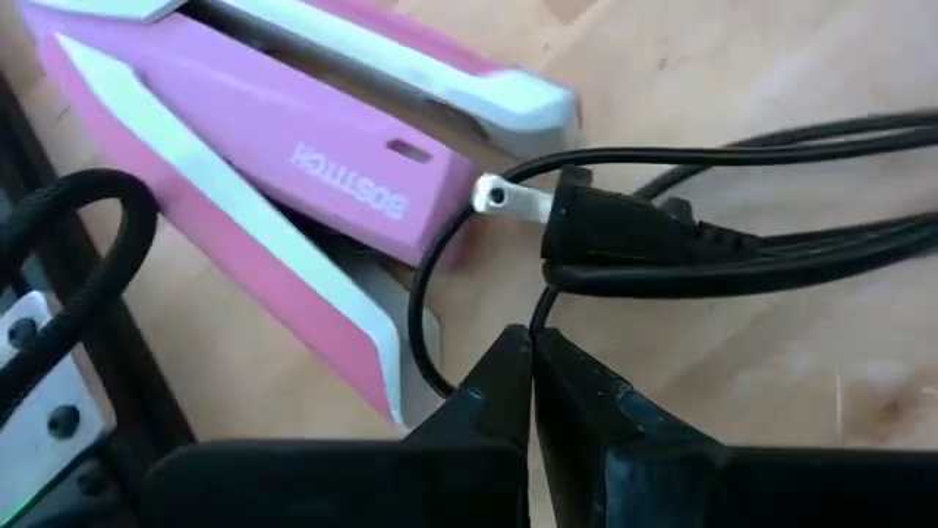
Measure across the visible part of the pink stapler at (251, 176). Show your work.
Physical size ≈ 4.8 cm
Edges: (193, 241), (331, 89)
Size in the image = √((331 - 193)² + (241 - 89)²) = 205 px
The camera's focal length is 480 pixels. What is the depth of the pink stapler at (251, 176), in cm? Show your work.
Depth = focal length · physical size / size in the image = 480 · 4.8 / 205 = 11.2 cm
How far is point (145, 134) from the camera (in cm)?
10.6
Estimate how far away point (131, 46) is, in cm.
11.1
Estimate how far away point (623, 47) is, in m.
0.125
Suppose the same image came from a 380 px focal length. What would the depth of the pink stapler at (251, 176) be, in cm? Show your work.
Depth = focal length · physical size / size in the image = 380 · 4.8 / 205 = 8.9 cm
